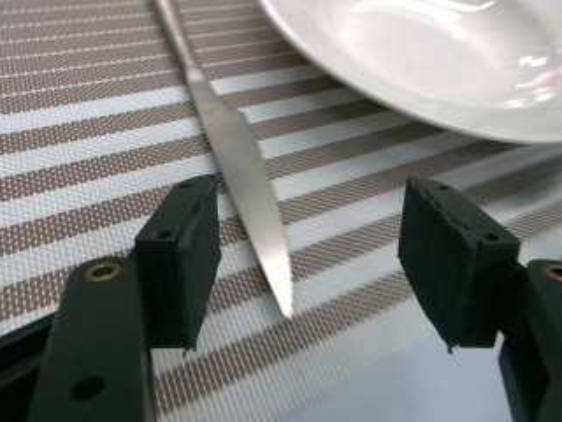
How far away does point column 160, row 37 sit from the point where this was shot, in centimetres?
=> 20.5 centimetres
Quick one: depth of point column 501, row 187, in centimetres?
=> 18.2 centimetres
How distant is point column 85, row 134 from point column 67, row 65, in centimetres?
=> 4.7 centimetres
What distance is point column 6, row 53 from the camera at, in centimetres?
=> 18.1 centimetres
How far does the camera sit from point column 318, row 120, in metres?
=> 0.188 metres
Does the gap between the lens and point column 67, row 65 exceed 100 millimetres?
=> yes
